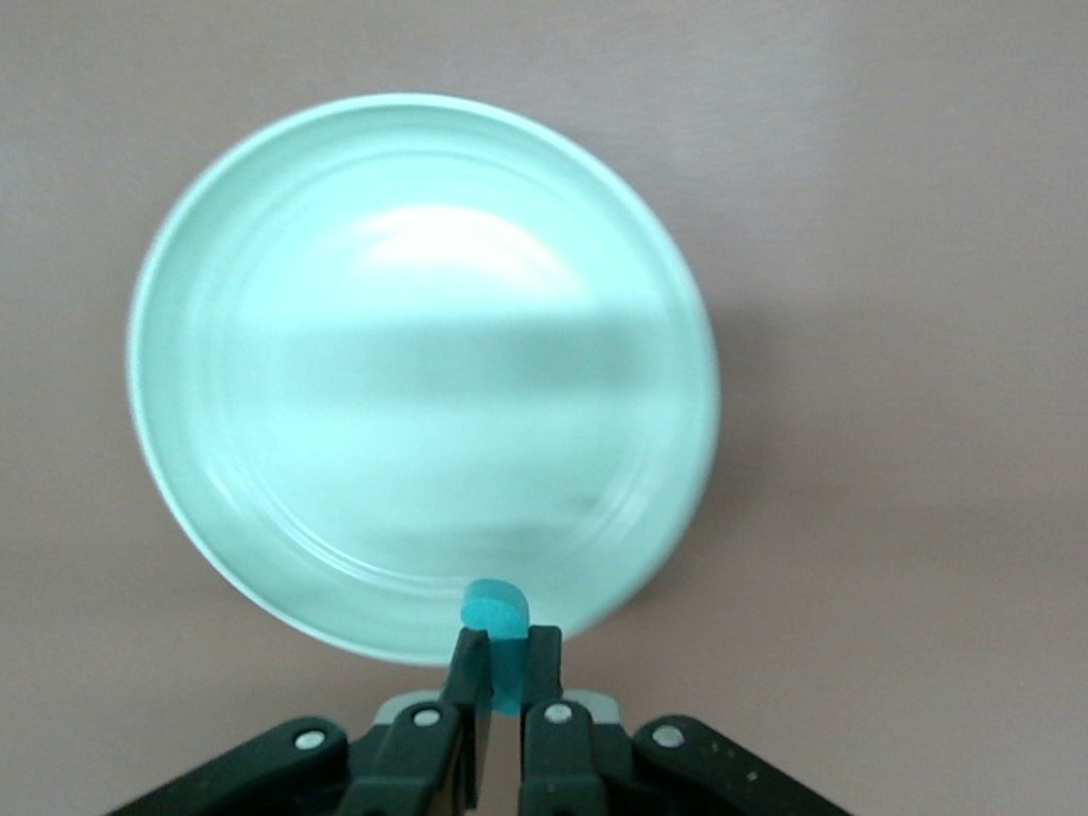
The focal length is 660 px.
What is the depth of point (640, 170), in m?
0.226
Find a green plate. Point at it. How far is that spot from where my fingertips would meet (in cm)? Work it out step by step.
Where the fingertips would meet: pixel (507, 664), depth ≈ 16.4 cm
Green plate: pixel (238, 340), depth ≈ 23.9 cm
Forward = object depth - fingertip depth = 23.9 - 16.4 = 7.5 cm
Right of the fingertips ≈ -10.3 cm
Down from the fingertips ≈ -8.9 cm
Straight-line distance = √(forward² + right² + down²) = √(7.5² + (-10.3)² + (-8.9)²) = 15.5 cm
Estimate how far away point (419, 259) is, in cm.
23.1
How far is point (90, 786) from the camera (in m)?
0.305
